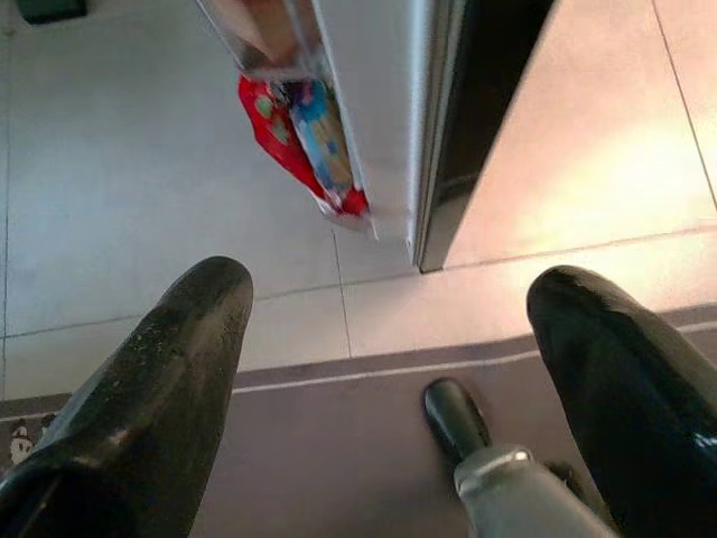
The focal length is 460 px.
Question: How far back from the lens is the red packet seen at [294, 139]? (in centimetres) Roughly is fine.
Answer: The camera is 41 centimeters from the red packet seen at [294, 139].

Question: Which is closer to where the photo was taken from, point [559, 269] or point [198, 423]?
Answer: It looks like point [198, 423] is nearer.

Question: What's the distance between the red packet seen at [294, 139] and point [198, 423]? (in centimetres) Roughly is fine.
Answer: About 37 centimeters apart.

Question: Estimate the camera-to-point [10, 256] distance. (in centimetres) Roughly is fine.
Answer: I'd estimate 74 centimeters.

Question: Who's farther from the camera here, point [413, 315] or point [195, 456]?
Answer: Point [413, 315] lies farther out.

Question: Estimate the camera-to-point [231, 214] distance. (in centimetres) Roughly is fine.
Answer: Depth: 72 centimeters.

